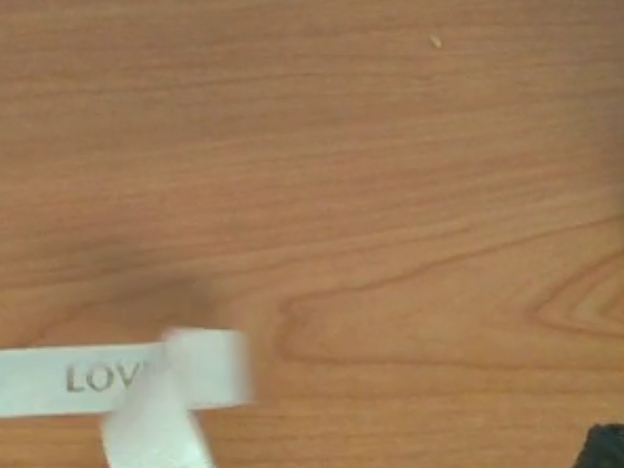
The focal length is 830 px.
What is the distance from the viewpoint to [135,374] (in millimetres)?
288

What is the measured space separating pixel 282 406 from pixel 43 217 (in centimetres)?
11.4

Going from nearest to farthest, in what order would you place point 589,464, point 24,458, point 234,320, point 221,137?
point 589,464
point 24,458
point 234,320
point 221,137

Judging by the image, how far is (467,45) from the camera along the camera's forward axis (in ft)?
1.157

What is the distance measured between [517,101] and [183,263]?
150 millimetres

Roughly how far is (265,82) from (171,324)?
0.108 meters

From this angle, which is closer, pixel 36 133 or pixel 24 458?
pixel 24 458

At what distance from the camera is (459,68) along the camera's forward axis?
1.143 ft

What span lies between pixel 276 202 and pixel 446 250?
0.215 feet

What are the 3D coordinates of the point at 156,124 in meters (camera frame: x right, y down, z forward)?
(-0.063, -0.044, 0.326)

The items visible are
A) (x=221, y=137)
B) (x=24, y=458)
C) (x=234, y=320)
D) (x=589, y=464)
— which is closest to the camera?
(x=589, y=464)

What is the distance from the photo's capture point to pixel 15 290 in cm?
29.6

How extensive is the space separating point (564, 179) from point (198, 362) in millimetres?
158

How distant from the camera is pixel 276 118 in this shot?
0.332m

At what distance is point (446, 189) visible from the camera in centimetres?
32.8

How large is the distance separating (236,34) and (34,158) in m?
0.100

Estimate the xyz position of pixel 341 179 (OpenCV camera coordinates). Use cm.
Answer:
(1.1, -2.1, 32.5)

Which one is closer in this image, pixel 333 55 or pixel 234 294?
pixel 234 294

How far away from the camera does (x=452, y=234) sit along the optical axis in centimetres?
32.2

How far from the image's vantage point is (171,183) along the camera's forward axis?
31.7cm

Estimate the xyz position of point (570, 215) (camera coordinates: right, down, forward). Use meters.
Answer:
(0.096, -0.008, 0.330)

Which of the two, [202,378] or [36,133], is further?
[36,133]

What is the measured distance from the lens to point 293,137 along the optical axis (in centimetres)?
33.0
